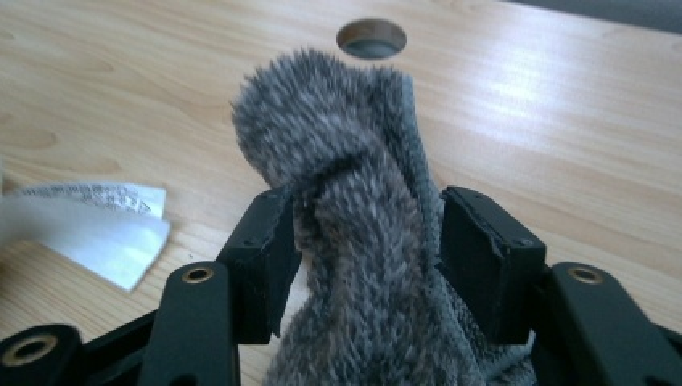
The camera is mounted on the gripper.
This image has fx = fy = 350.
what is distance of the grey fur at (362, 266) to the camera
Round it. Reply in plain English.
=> From the lens, the grey fur at (362, 266) is about 8 centimetres away.
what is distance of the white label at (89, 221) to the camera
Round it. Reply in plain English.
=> From the lens, the white label at (89, 221) is about 17 centimetres away.
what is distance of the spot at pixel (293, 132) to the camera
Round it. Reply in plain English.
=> From the lens, the spot at pixel (293, 132) is about 10 centimetres away.
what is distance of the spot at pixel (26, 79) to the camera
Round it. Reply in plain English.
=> From the lens, the spot at pixel (26, 79) is about 23 centimetres away.
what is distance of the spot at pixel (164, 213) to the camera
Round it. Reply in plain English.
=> From the lens, the spot at pixel (164, 213) is about 18 centimetres away.
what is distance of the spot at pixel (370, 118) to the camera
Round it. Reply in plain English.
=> From the lens, the spot at pixel (370, 118) is about 12 centimetres away.
